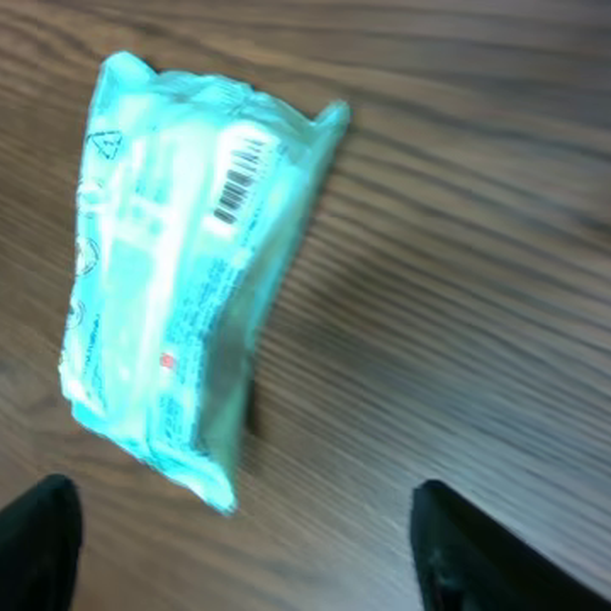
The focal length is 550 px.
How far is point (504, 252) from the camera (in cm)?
13.8
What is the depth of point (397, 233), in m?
0.151
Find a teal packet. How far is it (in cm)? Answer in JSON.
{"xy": [207, 158], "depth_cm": 15.3}
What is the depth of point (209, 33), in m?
0.167
